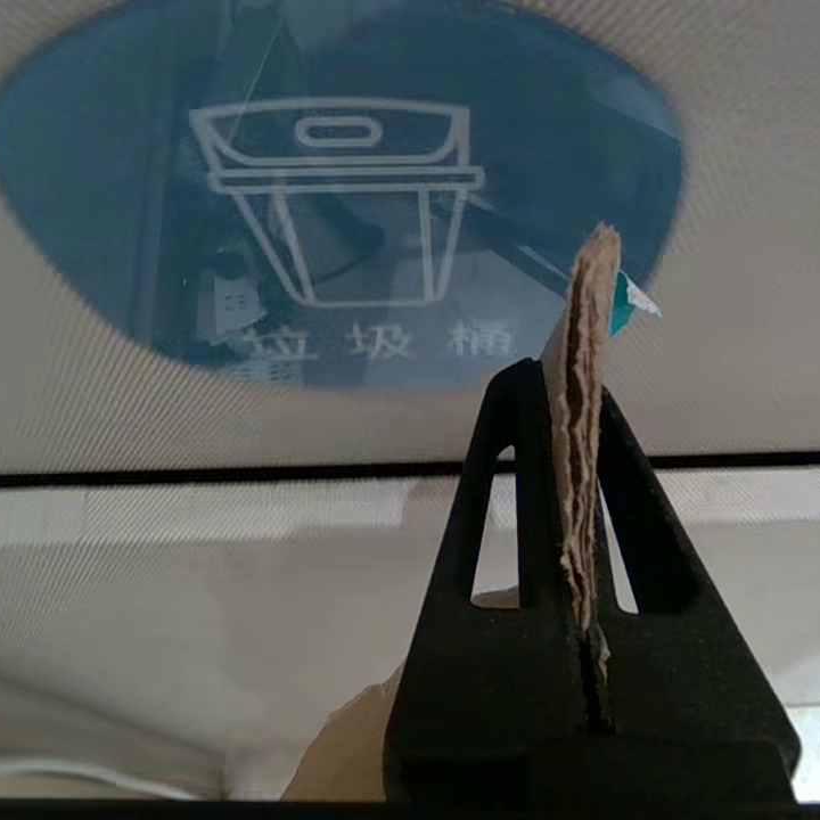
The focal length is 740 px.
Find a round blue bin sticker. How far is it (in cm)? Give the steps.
Location: (116, 194)
Opposite edges: (0, 194), (680, 194)
Apparent size = 680 - 0 = 680 px
Physical size ≈ 11.0 cm
Distance from the camera = focal length · physical size / apparent size = 740 · 11.0 / 680 = 12.0 cm
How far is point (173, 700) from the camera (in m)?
0.435
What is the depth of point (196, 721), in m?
0.509
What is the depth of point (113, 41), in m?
0.093
